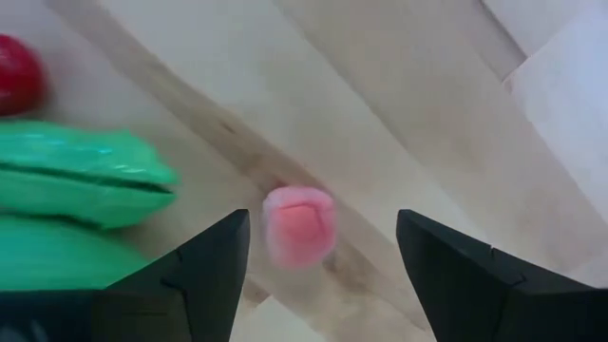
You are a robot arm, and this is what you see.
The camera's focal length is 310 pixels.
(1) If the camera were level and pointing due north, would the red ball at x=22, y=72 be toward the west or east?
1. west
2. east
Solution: 1. west
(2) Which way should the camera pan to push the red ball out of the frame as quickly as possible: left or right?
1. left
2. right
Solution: 2. right
